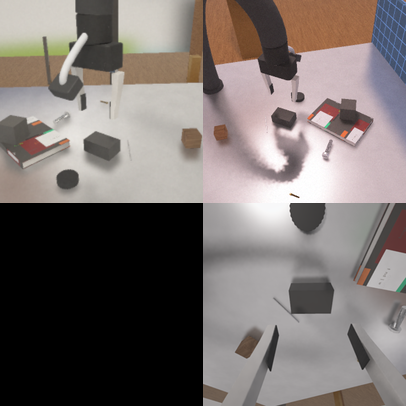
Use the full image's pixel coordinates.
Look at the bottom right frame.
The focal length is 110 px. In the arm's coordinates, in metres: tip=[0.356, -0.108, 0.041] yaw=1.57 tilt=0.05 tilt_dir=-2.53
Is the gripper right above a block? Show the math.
Block: at (311, 298)
Going straight down, the gripper lands at: (311, 297)
Gap right in the picture ≈ -0.001 m
Gap up in the picture ≈ -0.003 m
Picture right, in the arm's axes = (cos(yaw), sin(yaw)) = (cos(1.57), sin(1.57)) = (0.001, 1.000)
Picture up, in the arm's axes = (-sin(yaw), cos(yaw)) = (-1.000, 0.001)
Move = gap right * picture right + gap up * picture up = -0.001 * (0.001, 1.000) + (-0.003) * (-1.000, 0.001) = (0.003, -0.001) m
Goal = tip + move = (0.356, -0.108) + (0.003, -0.001) = (0.359, -0.109) m
Length of the move = sqrt(0.003^2 + (-0.001)^2) = 0.003 m
Lined up (within 0.02 m)? 0.003 < 0.02, so yes
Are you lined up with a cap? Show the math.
Cap: at (307, 215)
Going straight down, the gripper lands at: (311, 297)
Gap right in the picture ≈ -0.008 m
Gap up in the picture ≈ 0.109 m
Picture right, in the arm's axes = (cos(yaw), sin(yaw)) = (cos(1.57), sin(1.57)) = (0.001, 1.000)
Picture up, in the arm's axes = (-sin(yaw), cos(yaw)) = (-1.000, 0.001)
Move = gap right * picture right + gap up * picture up = -0.008 * (0.001, 1.000) + 0.109 * (-1.000, 0.001) = (-0.109, -0.008) m
Goal = tip + move = (0.356, -0.108) + (-0.109, -0.008) = (0.247, -0.116) m
Length of the move = sqrt((-0.109)^2 + (-0.008)^2) = 0.109 m
Lined up (within 0.02 m)? 0.109 >= 0.02, so no
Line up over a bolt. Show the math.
Bolt: at (398, 321)
Going straight down, the gripper lands at: (311, 297)
Gap right in the picture ≈ 0.190 m
Gap up in the picture ≈ -0.070 m
Picture right, in the arm's axes = (cos(yaw), sin(yaw)) = (cos(1.57), sin(1.57)) = (0.001, 1.000)
Picture up, in the arm's axes = (-sin(yaw), cos(yaw)) = (-1.000, 0.001)
Move = gap right * picture right + gap up * picture up = 0.190 * (0.001, 1.000) + (-0.070) * (-1.000, 0.001) = (0.070, 0.190) m
Goal = tip + move = (0.356, -0.108) + (0.070, 0.190) = (0.426, 0.082) m
Length of the move = sqrt(0.070^2 + 0.190^2) = 0.202 m
Lined up before the move (within 0.02 m)? 0.202 >= 0.02, so no
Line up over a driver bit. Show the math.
Driver bit: at (285, 310)
Going straight down, the gripper lands at: (311, 297)
Gap right in the picture ≈ -0.054 m
Gap up in the picture ≈ -0.050 m
Picture right, in the arm's axes = (cos(yaw), sin(yaw)) = (cos(1.57), sin(1.57)) = (0.001, 1.000)
Picture up, in the arm's axes = (-sin(yaw), cos(yaw)) = (-1.000, 0.001)
Move = gap right * picture right + gap up * picture up = -0.054 * (0.001, 1.000) + (-0.050) * (-1.000, 0.001) = (0.050, -0.054) m
Goal = tip + move = (0.356, -0.108) + (0.050, -0.054) = (0.406, -0.162) m
Length of the move = sqrt(0.050^2 + (-0.054)^2) = 0.074 m
Lined up before the move (within 0.02 m)? 0.074 >= 0.02, so no
